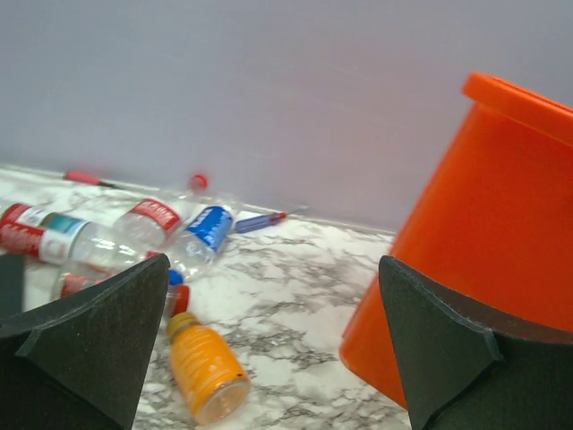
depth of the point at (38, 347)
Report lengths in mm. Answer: 71 millimetres
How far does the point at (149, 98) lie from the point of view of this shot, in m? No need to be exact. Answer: 0.58 metres
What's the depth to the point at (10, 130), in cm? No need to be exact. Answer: 57 centimetres
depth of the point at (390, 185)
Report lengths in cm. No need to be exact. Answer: 77 centimetres
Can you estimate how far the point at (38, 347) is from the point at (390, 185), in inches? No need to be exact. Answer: 30 inches
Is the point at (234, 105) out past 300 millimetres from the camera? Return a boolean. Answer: True
